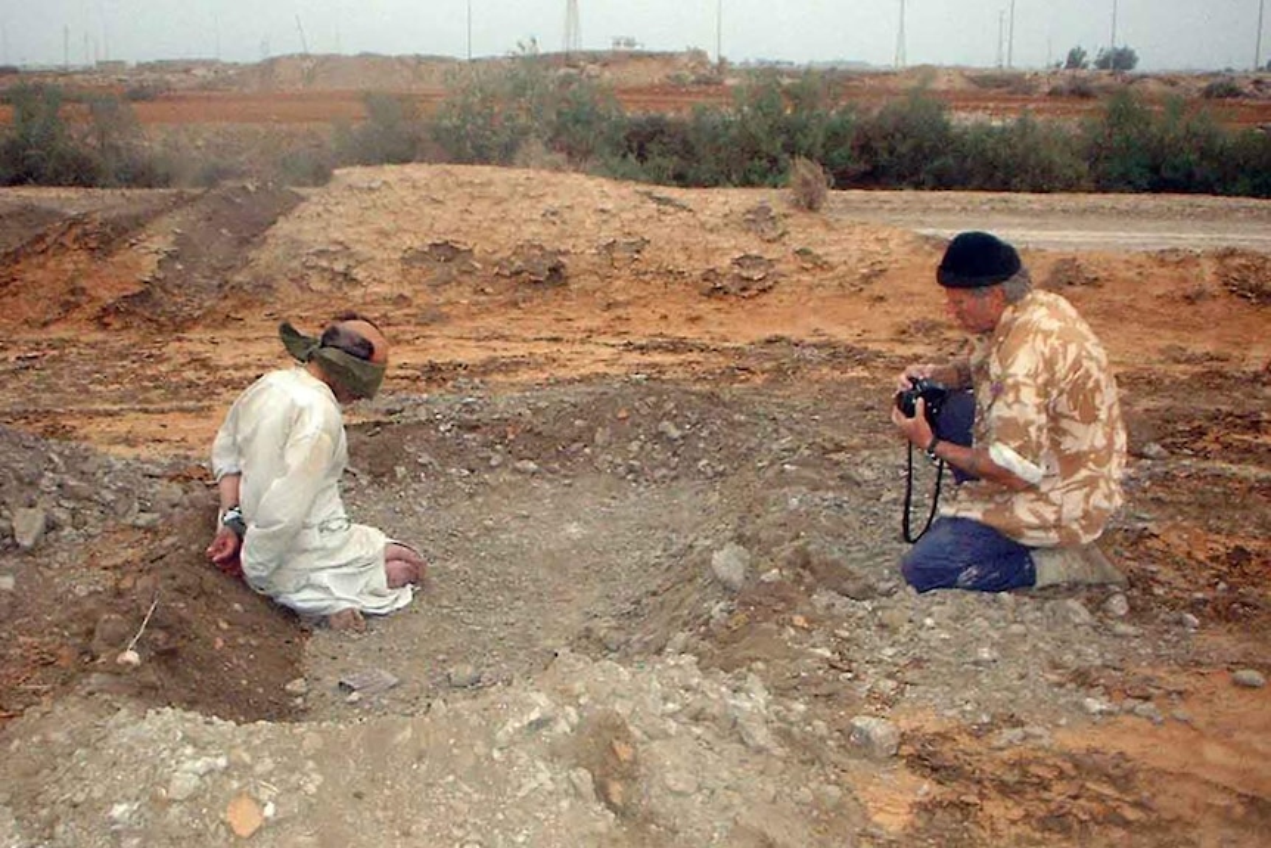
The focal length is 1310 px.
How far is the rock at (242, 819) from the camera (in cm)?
321.1
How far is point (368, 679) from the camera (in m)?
4.633
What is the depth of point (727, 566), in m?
4.977
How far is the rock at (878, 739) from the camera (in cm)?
371.9
